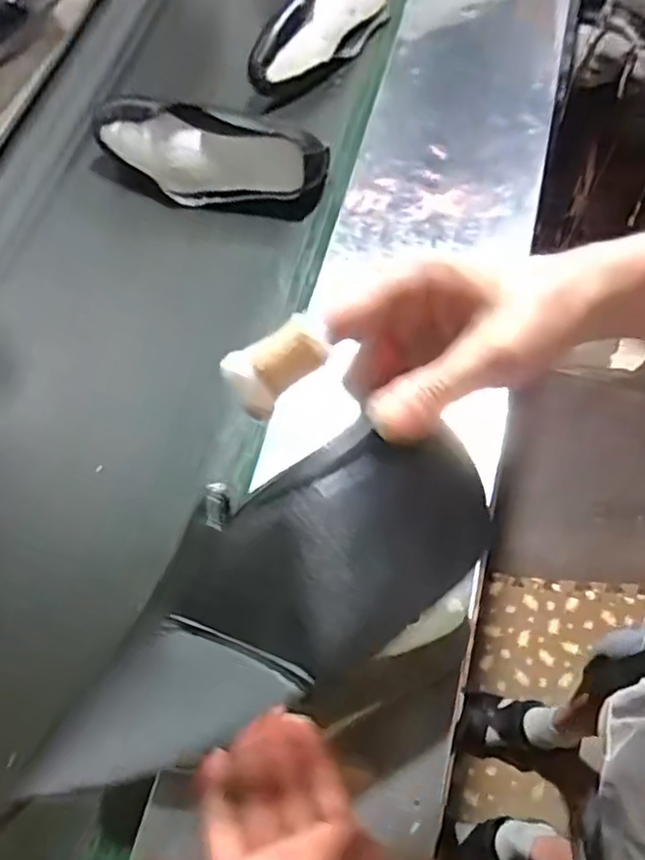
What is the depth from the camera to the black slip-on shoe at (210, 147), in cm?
82.2
